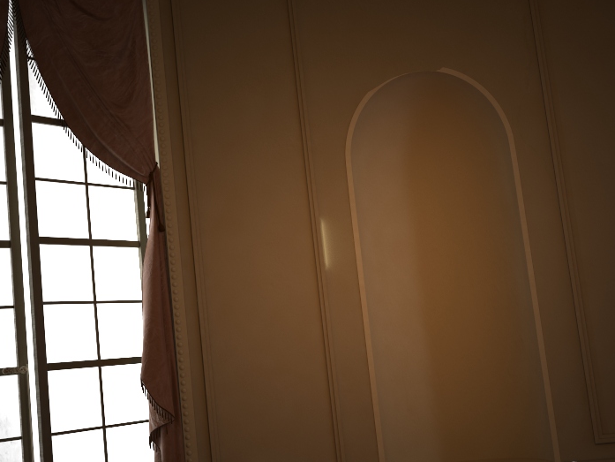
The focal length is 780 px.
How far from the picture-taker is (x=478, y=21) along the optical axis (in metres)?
4.52

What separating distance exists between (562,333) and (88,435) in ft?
8.24

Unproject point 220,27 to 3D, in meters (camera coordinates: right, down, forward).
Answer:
(-0.48, -1.12, 4.45)

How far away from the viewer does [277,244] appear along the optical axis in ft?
14.0

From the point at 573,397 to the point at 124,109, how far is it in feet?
9.24

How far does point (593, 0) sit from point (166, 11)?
236 cm

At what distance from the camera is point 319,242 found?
4288 mm

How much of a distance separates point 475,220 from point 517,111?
0.70m

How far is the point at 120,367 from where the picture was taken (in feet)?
13.3

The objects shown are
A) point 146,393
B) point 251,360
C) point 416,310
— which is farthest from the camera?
point 416,310

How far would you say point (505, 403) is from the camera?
14.7ft

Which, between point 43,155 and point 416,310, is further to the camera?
point 416,310

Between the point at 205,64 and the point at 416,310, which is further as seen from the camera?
the point at 416,310

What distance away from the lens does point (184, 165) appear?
423 centimetres

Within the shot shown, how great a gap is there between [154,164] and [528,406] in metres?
2.46

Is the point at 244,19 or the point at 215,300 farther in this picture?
the point at 244,19

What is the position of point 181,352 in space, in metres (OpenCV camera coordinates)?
(-0.64, 0.62, 4.00)

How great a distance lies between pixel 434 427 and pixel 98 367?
196 cm

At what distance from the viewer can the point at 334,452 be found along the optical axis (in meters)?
4.10

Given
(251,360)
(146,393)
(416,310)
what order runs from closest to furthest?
(146,393) < (251,360) < (416,310)

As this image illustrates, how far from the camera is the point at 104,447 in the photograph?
391cm

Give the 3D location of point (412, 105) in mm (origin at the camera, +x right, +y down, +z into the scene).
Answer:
(638, -758, 4761)

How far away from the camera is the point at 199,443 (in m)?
3.95
